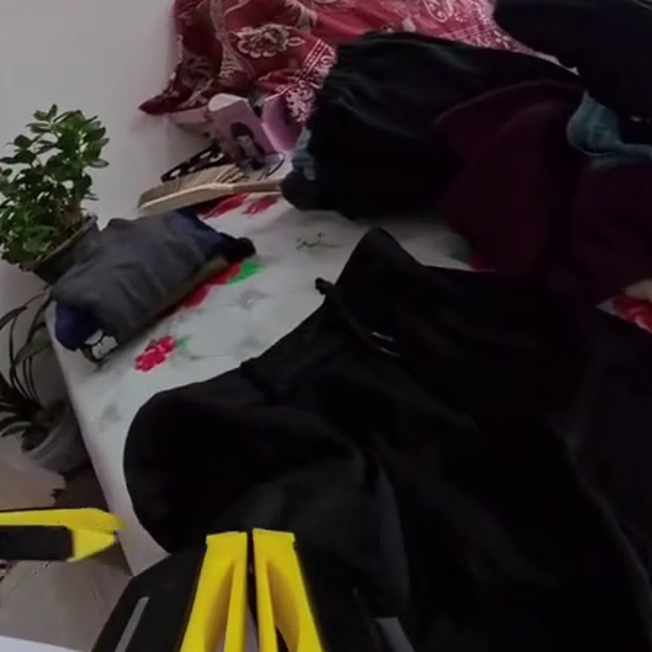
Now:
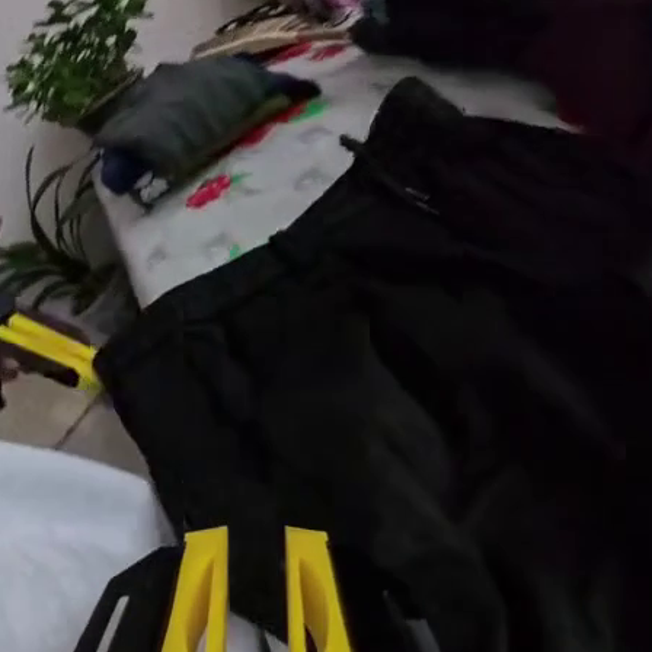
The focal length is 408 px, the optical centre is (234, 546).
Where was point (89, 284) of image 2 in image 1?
[40, 421]
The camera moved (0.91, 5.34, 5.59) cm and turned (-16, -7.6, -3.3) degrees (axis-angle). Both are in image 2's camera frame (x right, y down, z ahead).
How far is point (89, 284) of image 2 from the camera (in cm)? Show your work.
Match in image 1: (40, 421)
Lens distortion: too large to triangulate
Depth by eye ≈ 121.4 cm
